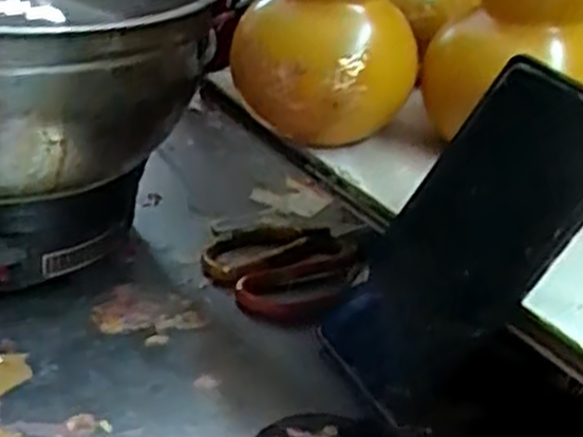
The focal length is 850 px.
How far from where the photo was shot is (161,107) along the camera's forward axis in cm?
49.1

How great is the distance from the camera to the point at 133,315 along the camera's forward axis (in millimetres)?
542

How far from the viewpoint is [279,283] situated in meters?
0.586

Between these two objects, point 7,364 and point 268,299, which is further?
point 268,299

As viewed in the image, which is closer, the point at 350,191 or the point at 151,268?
the point at 350,191

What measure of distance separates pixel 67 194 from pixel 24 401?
123mm

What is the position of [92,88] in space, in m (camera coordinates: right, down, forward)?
(-0.107, -0.070, 0.449)

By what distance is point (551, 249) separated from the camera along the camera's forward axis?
34.9 centimetres

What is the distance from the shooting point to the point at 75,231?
1.749ft

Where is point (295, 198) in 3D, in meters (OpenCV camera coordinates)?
(0.003, -0.016, 0.712)

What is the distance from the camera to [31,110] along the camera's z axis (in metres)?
0.437

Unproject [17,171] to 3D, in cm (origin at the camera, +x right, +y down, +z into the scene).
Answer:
(-15.1, -2.6, 45.9)

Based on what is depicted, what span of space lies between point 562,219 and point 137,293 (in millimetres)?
304

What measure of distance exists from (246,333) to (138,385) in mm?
84

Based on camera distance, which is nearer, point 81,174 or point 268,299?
point 81,174

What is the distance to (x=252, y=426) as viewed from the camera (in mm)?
455

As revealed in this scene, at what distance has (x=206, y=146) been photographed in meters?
0.782

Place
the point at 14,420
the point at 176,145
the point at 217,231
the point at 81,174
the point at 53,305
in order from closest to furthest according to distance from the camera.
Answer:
the point at 14,420 → the point at 81,174 → the point at 53,305 → the point at 217,231 → the point at 176,145

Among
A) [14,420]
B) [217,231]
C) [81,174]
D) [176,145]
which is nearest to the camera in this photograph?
[14,420]

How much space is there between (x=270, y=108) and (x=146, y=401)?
17.8cm

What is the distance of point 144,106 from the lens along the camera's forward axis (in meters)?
0.480

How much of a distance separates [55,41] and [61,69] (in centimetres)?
2.1

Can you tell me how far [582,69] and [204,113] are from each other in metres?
0.436
